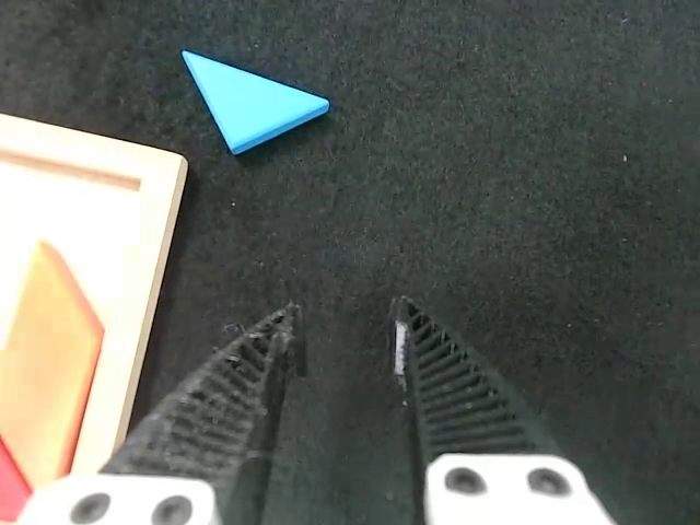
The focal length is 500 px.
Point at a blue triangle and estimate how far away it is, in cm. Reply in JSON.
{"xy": [253, 101], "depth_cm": 15.4}
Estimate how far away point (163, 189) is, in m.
0.15
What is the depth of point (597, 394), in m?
0.16
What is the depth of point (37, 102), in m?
0.16
